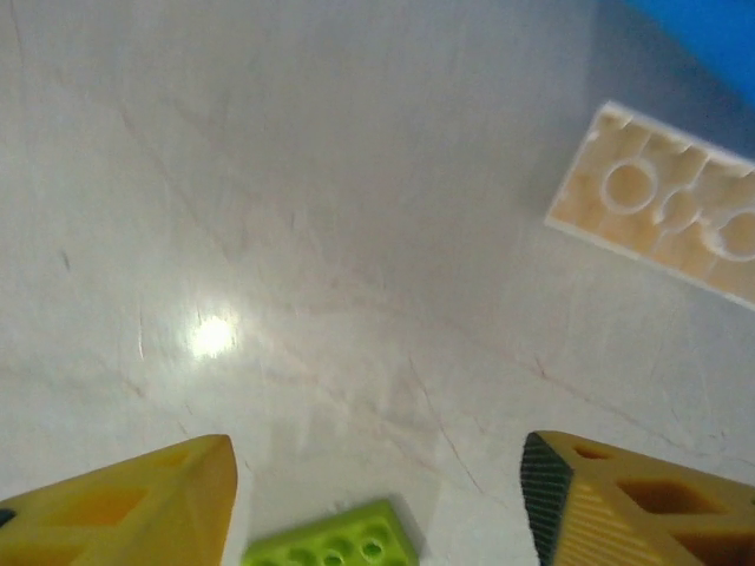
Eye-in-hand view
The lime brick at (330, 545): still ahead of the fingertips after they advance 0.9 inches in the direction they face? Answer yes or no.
yes

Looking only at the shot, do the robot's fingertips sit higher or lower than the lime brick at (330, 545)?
In the shot, the robot's fingertips appear higher than the lime brick at (330, 545).

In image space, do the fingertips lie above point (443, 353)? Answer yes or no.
No.

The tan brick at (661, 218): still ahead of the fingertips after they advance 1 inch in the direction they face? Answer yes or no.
yes

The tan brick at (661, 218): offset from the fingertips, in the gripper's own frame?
You'd move 7.3 centimeters to the right, 3.5 centimeters up and 4.7 centimeters forward.

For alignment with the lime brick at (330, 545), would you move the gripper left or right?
I'm going with left.

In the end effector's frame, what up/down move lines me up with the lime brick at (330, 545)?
It's 8.8 centimeters down in the gripper's frame.

